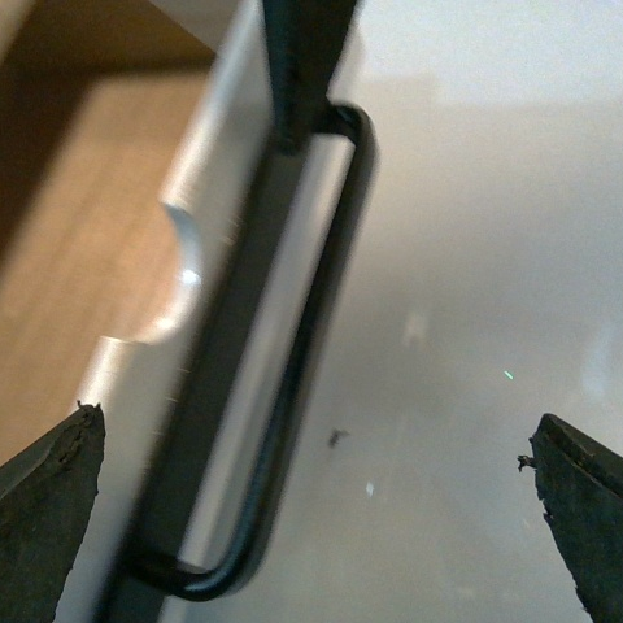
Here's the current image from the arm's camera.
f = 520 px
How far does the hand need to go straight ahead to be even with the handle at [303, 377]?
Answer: Around 1.4 inches forward.
